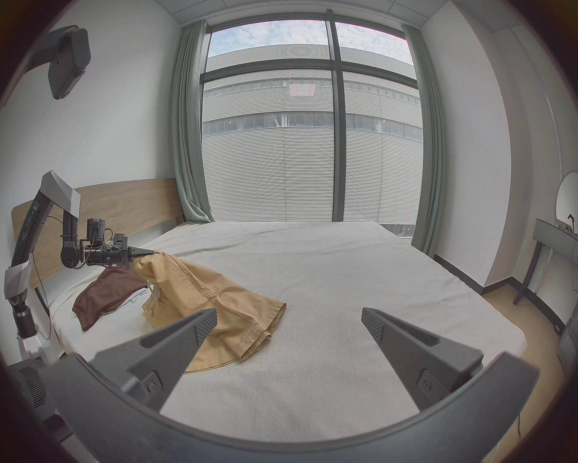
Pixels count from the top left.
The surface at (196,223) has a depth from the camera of 138 centimetres.
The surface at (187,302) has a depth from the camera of 35 centimetres.
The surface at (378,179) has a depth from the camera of 136 centimetres.
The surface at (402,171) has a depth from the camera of 132 centimetres.
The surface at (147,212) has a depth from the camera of 101 centimetres.
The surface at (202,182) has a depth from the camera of 135 centimetres.
